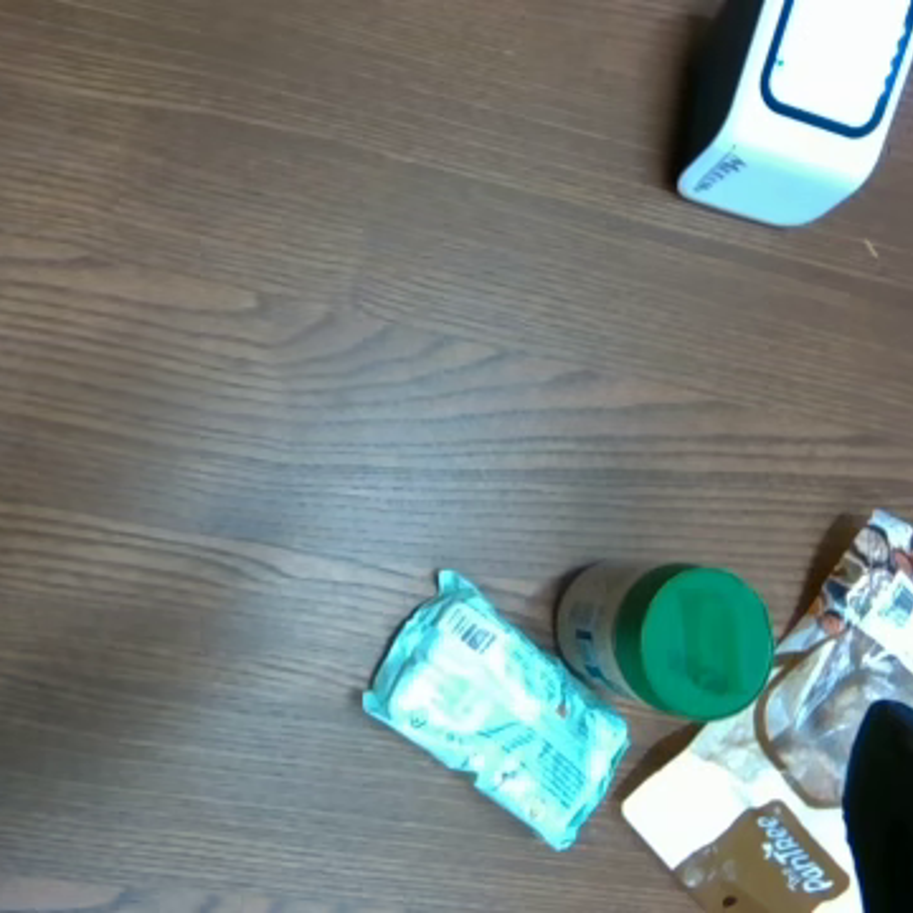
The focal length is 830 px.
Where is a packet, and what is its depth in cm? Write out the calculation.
Pixel: (472, 693)
Edge pixels: (402, 635), (609, 785)
Size in pixels = √((609 - 402)² + (785 - 635)²) = 256 px
Physical size ≈ 12.1 cm
Distance from the camera = focal length · physical size / size in pixels = 830 · 12.1 / 256 = 39.2 cm
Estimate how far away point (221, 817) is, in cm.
38.3
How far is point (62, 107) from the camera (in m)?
0.402
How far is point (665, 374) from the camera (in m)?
0.457
